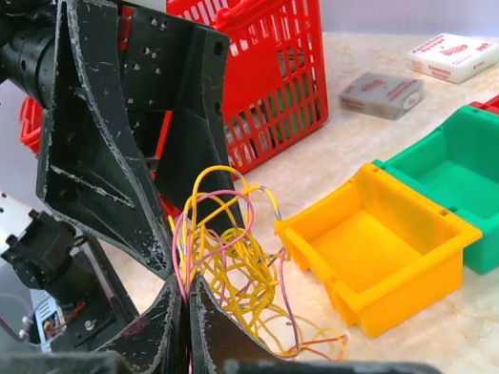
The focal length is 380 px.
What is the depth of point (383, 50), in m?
0.71
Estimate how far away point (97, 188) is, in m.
0.18
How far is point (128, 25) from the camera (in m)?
0.17
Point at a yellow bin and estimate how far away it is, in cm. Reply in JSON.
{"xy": [383, 247], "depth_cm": 41.3}
